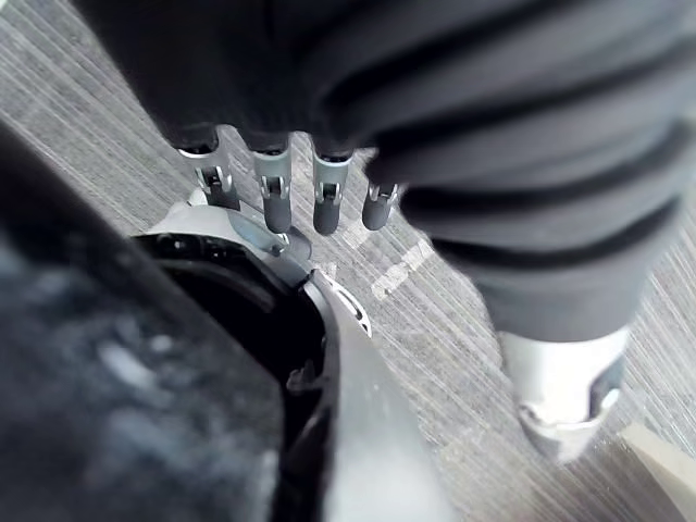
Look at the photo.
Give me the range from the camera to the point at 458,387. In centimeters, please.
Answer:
The camera sees the point at 458,387 at a depth of 81.2 cm.
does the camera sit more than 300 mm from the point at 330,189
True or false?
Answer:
False
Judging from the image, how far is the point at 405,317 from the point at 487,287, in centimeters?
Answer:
The direct distance between the point at 405,317 and the point at 487,287 works out to 67.0 cm.
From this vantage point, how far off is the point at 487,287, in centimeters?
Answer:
The point at 487,287 lies at roughly 8.6 cm from the camera.
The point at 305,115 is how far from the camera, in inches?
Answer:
In this image, the depth of the point at 305,115 is roughly 2.7 in.
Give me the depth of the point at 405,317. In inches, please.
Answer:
In camera coordinates, the point at 405,317 has a depth of 29.3 in.
